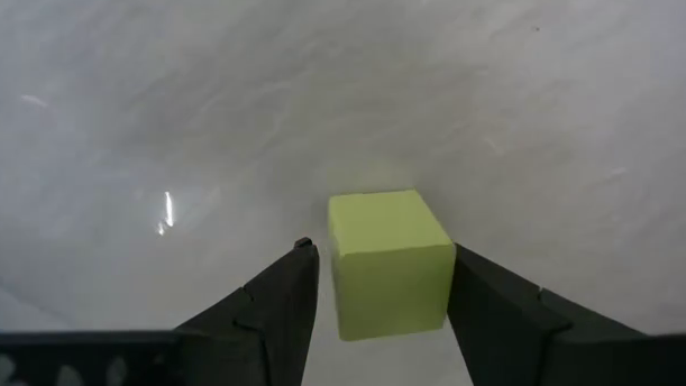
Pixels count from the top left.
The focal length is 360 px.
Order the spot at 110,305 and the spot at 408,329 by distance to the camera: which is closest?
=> the spot at 408,329
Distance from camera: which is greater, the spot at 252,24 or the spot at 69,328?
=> the spot at 69,328
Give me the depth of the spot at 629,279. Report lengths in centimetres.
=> 15.1 centimeters
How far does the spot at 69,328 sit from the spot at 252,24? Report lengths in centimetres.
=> 11.9 centimeters
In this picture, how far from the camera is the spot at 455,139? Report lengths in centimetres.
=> 11.2 centimeters
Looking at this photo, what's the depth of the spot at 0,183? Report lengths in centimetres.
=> 10.1 centimeters
